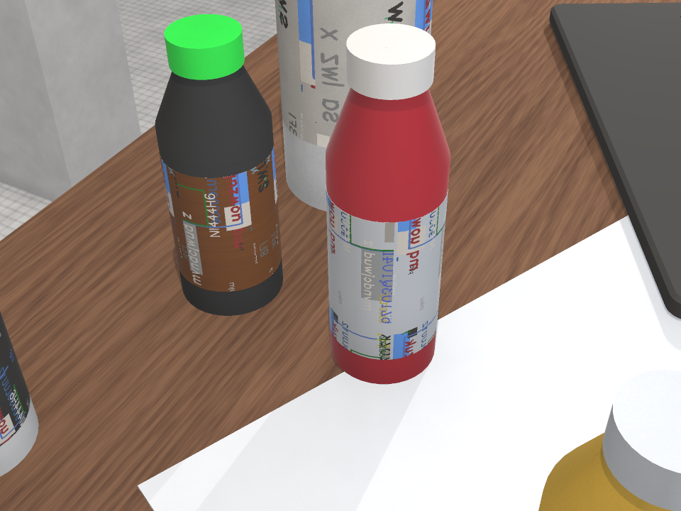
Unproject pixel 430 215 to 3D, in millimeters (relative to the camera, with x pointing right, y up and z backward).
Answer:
(33, 15, -323)

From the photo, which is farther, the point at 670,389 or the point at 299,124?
the point at 299,124

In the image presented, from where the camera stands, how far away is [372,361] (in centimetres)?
36.6

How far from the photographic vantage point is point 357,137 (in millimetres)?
307

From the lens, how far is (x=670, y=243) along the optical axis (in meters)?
0.424

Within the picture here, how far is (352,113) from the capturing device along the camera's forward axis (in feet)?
1.005

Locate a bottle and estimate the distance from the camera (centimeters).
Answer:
[386, 207], 31.4 centimeters

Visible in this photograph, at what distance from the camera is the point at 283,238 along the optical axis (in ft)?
1.482

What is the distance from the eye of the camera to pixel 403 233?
322 millimetres

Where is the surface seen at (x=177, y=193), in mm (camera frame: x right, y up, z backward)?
(-68, 26, -371)

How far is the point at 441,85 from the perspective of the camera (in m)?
0.569

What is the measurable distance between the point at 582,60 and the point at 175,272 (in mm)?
299

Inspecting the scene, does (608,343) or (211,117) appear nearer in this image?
(211,117)

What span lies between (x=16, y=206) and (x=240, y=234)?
5.015 feet

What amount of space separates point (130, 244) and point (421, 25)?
0.180 meters

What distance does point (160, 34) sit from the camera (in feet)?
7.739

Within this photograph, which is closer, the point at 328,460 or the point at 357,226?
the point at 357,226

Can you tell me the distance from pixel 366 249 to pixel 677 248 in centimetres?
17.7
